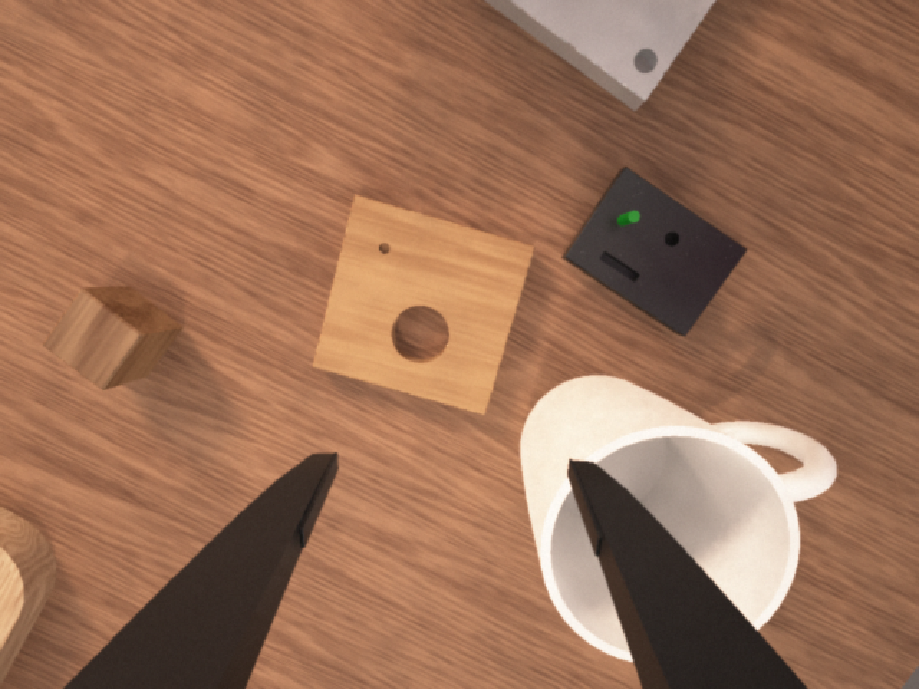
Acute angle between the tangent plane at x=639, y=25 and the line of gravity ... 90 deg
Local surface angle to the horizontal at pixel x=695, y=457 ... 88 deg
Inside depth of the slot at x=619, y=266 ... 0.007 m
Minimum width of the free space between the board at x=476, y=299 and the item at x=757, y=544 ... 0.022 m
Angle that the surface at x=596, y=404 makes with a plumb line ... 2 deg
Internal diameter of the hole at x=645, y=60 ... 0.010 m
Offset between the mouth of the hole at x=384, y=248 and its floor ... 0.003 m
